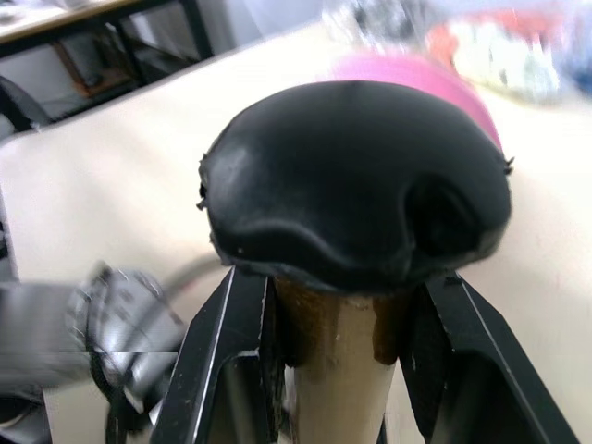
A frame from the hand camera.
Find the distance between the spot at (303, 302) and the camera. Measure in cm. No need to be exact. approx. 6cm
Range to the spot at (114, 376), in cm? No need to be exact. approx. 20cm
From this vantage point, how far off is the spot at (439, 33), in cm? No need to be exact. approx. 56cm
